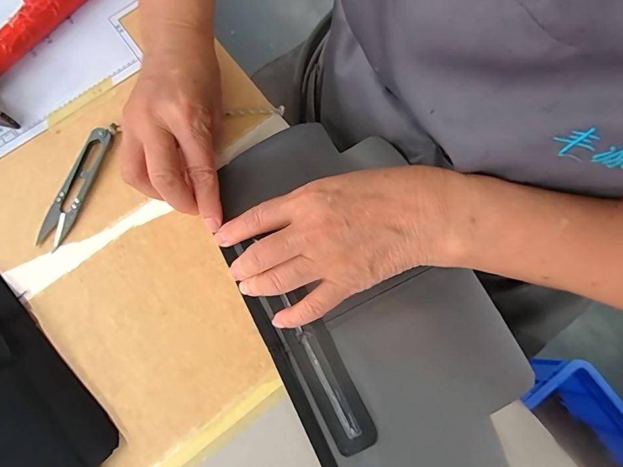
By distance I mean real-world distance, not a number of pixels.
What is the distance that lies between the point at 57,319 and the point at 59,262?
0.144 ft

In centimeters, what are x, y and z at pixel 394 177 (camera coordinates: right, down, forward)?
(5.0, -3.5, 24.6)

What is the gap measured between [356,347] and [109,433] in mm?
185

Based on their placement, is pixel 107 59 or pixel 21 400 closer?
pixel 21 400

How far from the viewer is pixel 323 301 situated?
0.820 feet

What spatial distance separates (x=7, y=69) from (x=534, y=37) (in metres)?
0.380

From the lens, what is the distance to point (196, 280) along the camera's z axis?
290 millimetres

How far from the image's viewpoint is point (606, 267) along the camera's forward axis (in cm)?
22.5

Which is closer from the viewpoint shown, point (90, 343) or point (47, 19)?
point (90, 343)

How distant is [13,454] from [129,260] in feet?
0.468

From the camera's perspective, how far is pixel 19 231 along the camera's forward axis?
0.286 metres

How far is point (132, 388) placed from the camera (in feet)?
0.887

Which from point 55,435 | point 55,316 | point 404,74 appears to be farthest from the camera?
point 55,316

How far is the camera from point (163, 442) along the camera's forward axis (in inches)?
10.39

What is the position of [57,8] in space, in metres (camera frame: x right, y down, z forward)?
(-0.219, -0.194, 0.313)

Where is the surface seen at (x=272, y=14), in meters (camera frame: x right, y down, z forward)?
(-0.133, -0.739, 1.301)

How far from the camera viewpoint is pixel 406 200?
0.238 metres

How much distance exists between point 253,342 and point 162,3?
0.254 meters

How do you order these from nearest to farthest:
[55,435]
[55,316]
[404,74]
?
[404,74] < [55,435] < [55,316]

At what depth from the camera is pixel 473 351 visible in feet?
0.976

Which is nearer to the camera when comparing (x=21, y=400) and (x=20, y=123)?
(x=21, y=400)

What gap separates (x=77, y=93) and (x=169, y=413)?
0.272 m

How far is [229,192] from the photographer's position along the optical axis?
0.985ft
